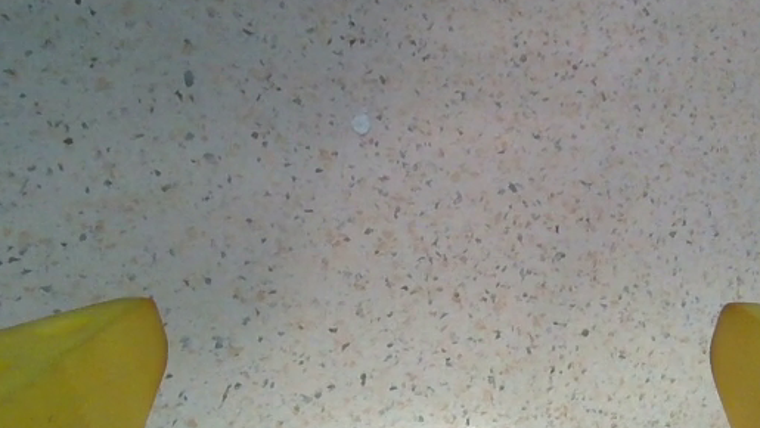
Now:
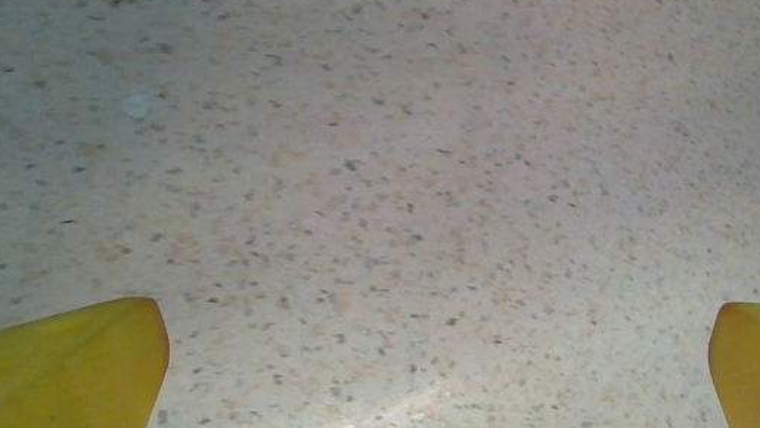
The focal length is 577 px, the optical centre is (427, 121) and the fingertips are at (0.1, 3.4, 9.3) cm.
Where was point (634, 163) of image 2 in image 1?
[743, 210]
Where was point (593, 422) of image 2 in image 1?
out of view
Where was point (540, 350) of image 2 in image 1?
[657, 370]
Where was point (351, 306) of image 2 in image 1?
[507, 307]
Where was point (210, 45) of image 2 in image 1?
[415, 79]
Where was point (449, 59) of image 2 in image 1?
[592, 105]
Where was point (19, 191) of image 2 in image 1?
[278, 182]
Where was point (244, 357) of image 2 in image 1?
[424, 339]
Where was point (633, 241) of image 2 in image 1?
[741, 281]
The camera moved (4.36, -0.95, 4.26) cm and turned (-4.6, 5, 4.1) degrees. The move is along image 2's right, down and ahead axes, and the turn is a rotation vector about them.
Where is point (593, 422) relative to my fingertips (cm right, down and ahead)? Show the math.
Match in image 1: out of view, so can't triangulate
Depth by eye ≈ 25.5 cm
Right of the camera ≈ 7.4 cm
Down from the camera ≈ 13.5 cm
Offset = (right, down, depth) − fingertips = (7.4, 13.5, 25.5) − (0.1, 3.4, 9.3) = (7.3, 10.1, 16.2) cm
Is that point where the fingertips would close? no
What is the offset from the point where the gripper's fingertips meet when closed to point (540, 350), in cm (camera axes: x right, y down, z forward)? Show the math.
Match in image 1: (657, 370)
Lens distortion: small
Without the rotation = (657, 370) rotated by (4.6, -5, -4.1) degrees = (609, 296)
Shift in x = 609 − 540 = 69 px
Pixels from centre = 609 − 427 = 182 px
Depth = (focal length × move right − pixels from centre × move ahead) / shift = (577 × 4.36 − 182 × 4.26) / 69 = (2515.72 − 775.32) / 69 = 1740.4 / 69 = 25.2 cm
Right of the camera = (x − centre x) × depth / focal length = (540 − 427) × 25.2 / 577 = 4.9 cm
Down from the camera = (y − centre y) × depth / focal length = (350 − 121) × 25.2 / 577 = 10.0 cm
Offset = (right, down, depth) − fingertips = (4.9, 10.0, 25.2) − (0.1, 3.4, 9.3) = (4.8, 6.6, 15.9) cm
Is that point where the fingertips would close? no
